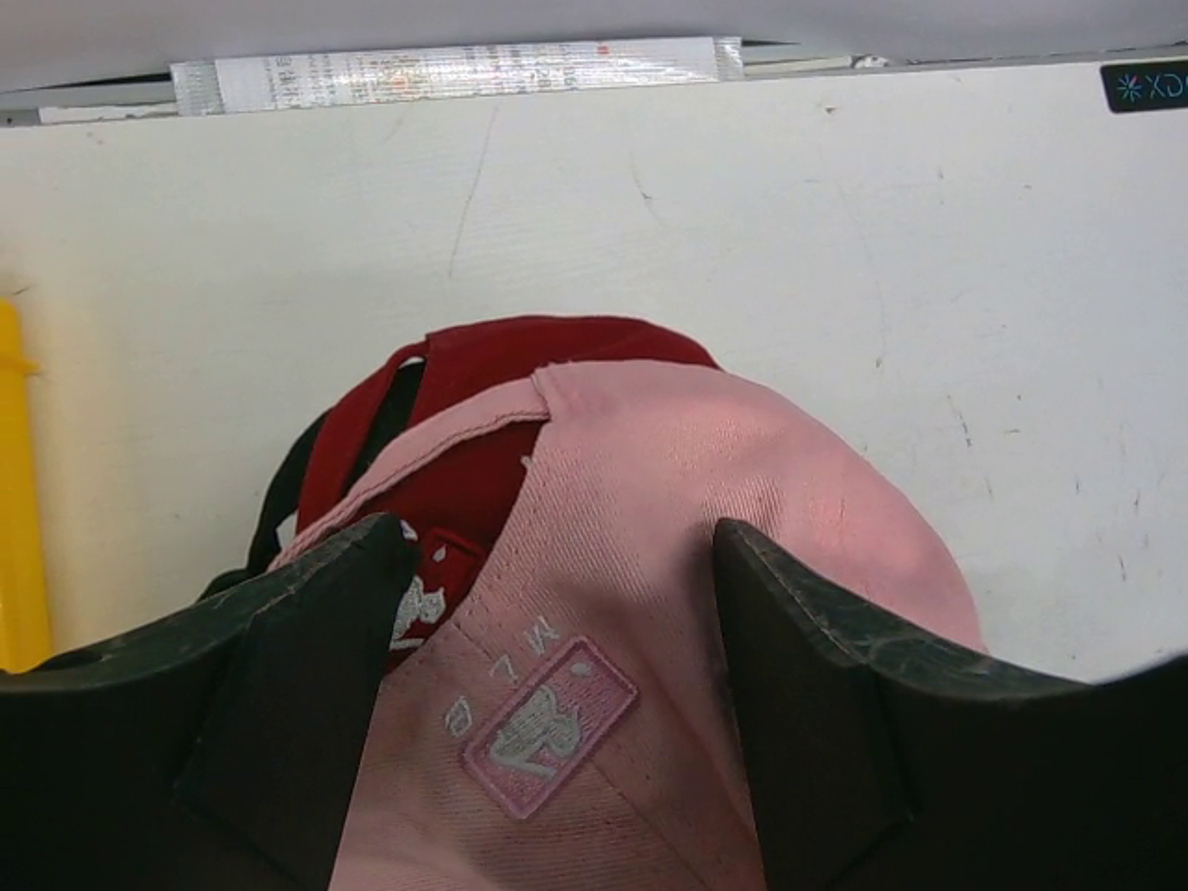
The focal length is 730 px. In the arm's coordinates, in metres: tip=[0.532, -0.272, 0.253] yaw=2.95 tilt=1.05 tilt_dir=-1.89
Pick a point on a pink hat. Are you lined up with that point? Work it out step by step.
Pink hat: at (554, 747)
Where the gripper would land if lowered vertically: (554, 534)
Offset right in the picture ≈ 0.000 m
Offset up in the picture ≈ -0.041 m
Picture right, in the arm's axes = (cos(yaw), sin(yaw)) = (cos(2.95), sin(2.95)) = (-0.982, 0.190)
Picture up, in the arm's axes = (-sin(yaw), cos(yaw)) = (-0.190, -0.982)
Move = offset right × picture right + offset up × picture up = 0.000 × (-0.982, 0.190) + (-0.041) × (-0.190, -0.982) = (0.008, 0.040) m
Goal = tip + move = (0.532, -0.272) + (0.008, 0.040) = (0.540, -0.232) m
Length of the move = √(0.008² + 0.040²) = 0.041 m
Lined up (within 0.02 m)? 0.041 ≥ 0.02, so no
